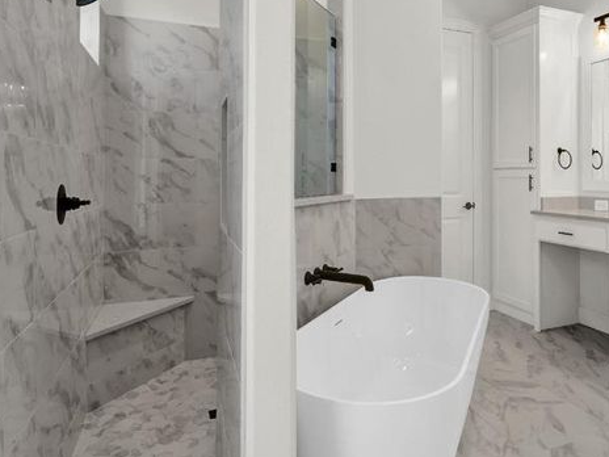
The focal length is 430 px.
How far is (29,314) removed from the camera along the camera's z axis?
150 cm

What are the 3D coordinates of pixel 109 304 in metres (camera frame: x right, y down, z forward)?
(-1.18, 0.43, 2.87)

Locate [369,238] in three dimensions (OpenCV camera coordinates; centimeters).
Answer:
(40, 4, 259)

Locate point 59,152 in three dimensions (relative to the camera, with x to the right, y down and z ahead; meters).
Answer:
(-0.98, -0.32, 1.80)

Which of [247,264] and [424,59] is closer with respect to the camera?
[247,264]

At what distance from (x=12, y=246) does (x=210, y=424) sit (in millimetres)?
1366

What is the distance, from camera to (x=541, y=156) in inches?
121

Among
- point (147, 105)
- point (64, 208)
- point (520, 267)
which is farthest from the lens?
point (520, 267)

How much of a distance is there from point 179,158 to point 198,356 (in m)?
1.29

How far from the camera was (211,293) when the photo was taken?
303 cm

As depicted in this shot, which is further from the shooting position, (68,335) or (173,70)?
(173,70)

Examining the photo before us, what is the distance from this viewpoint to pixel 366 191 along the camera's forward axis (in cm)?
256

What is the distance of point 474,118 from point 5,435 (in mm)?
3472

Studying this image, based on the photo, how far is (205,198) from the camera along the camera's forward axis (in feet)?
9.71

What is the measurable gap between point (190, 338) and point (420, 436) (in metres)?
2.04

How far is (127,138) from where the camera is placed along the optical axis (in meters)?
2.79

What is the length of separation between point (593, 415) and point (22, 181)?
8.60ft

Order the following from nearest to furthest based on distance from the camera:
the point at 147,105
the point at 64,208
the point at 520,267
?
1. the point at 64,208
2. the point at 147,105
3. the point at 520,267

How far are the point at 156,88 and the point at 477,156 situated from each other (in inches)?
102

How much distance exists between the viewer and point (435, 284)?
7.74 ft

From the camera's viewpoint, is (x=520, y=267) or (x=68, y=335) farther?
(x=520, y=267)

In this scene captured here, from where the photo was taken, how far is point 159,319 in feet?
9.07

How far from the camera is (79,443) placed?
7.12 feet
